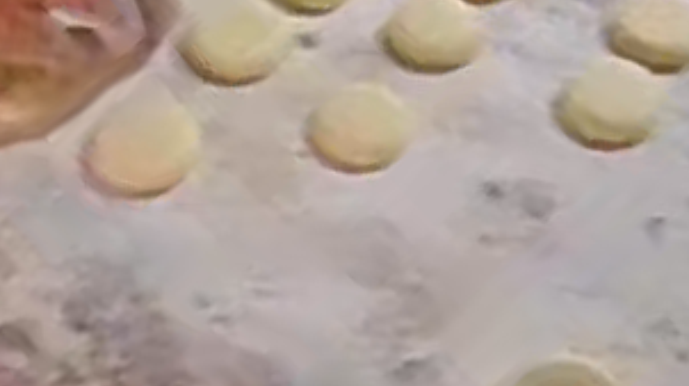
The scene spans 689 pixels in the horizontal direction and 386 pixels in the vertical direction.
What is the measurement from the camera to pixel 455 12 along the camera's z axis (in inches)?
29.91

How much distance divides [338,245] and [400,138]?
0.07 meters

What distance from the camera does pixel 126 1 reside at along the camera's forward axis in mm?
691

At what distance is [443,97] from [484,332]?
0.445 feet

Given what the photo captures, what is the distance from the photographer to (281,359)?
630 millimetres

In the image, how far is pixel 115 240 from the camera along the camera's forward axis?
0.66 metres

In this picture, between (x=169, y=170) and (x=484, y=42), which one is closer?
(x=169, y=170)

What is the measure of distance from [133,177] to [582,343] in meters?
0.21

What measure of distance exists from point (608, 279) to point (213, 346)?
0.18m

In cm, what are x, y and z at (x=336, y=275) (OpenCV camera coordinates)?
(-0.4, 3.7, 66.2)

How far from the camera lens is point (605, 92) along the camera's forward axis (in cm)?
73.7

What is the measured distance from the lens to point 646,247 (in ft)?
2.27

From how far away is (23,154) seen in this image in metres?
0.67

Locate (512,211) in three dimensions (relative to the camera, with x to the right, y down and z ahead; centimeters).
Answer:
(7.8, 0.8, 69.6)

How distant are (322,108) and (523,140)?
0.10 metres

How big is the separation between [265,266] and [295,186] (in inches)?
1.92

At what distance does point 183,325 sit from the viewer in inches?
25.06

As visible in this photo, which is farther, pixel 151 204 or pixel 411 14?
pixel 411 14

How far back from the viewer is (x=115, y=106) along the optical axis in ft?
2.26

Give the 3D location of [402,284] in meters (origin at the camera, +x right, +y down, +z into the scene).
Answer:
(0.026, 0.041, 0.664)

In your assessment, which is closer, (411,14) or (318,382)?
(318,382)
